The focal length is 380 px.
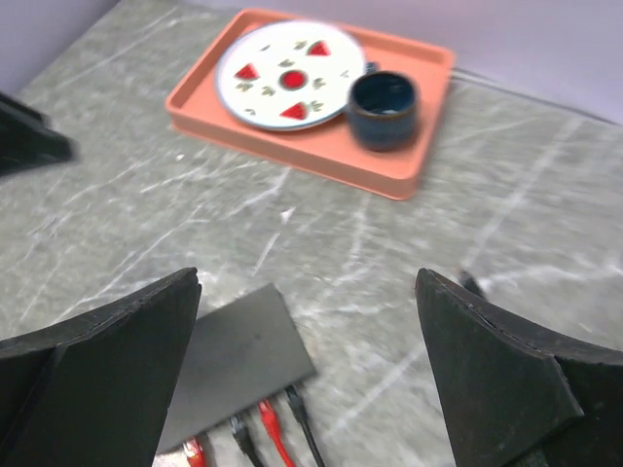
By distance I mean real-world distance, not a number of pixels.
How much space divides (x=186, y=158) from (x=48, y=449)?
0.478 metres

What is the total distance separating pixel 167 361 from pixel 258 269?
12.23 inches

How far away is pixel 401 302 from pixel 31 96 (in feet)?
2.091

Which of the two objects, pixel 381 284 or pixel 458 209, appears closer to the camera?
pixel 381 284

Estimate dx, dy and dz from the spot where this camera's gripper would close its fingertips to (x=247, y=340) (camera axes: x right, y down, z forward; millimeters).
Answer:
(-64, 87, 223)

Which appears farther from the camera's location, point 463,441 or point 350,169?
point 350,169

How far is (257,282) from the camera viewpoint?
1.394 ft

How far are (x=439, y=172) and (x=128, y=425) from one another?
43.8 centimetres

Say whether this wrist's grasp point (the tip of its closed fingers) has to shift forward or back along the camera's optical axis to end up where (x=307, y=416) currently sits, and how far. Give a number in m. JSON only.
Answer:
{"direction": "forward", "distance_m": 0.204}

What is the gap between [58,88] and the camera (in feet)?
1.957

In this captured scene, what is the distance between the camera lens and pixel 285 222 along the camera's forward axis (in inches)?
17.93

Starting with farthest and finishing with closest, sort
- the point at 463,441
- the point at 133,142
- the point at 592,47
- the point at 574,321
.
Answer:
1. the point at 133,142
2. the point at 592,47
3. the point at 574,321
4. the point at 463,441

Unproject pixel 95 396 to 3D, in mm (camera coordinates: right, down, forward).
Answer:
(-49, 36, 84)

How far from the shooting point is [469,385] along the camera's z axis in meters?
0.098

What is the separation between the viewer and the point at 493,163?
0.468 metres

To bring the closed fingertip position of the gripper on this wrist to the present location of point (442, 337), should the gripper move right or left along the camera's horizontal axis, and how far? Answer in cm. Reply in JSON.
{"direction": "right", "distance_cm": 4.4}

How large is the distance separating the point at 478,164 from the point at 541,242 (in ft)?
0.386

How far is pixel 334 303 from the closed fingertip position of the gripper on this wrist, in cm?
26.6

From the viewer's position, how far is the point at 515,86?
0.515 m

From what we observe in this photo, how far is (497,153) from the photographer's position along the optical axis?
1.559 ft

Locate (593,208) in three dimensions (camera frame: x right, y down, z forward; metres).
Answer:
(0.312, -0.026, 0.431)

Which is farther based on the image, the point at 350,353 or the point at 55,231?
the point at 55,231

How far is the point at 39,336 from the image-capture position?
3.29 inches

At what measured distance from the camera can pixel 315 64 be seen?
53.4cm

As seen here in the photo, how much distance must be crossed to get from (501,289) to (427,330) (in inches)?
12.05

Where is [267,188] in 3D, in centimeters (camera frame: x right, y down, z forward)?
(-6.5, -5.4, 48.0)

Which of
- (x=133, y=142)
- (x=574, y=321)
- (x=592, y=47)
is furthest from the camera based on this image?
(x=133, y=142)
